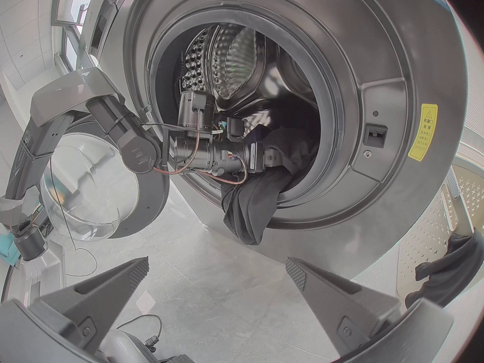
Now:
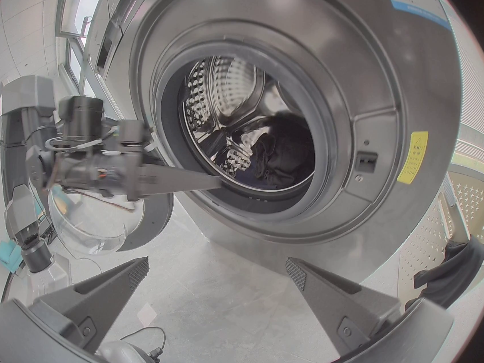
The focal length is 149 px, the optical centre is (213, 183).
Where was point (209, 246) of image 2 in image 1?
[206, 232]
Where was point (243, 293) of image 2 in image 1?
[240, 281]
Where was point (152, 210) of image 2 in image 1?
[146, 194]
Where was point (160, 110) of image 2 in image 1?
[155, 86]
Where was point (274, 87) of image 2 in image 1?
[275, 68]
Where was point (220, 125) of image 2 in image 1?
[218, 109]
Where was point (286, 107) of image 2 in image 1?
[287, 89]
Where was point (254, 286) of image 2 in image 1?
[251, 273]
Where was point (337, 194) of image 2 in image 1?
[344, 172]
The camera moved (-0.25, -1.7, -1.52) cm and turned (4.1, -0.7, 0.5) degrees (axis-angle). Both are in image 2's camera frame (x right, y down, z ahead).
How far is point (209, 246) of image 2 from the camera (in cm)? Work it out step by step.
In image 1: (206, 232)
Lens distortion: small
Without the rotation = (206, 232) rotated by (-4.1, 0.7, -0.5) degrees = (208, 244)
Shift in y = 244 - 246 = -2 px, too small to triangulate
Estimated depth ~ 65.7 cm
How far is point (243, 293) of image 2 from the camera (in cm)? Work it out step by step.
In image 1: (240, 281)
Lens distortion: too large to triangulate
Estimated depth ~ 44.1 cm
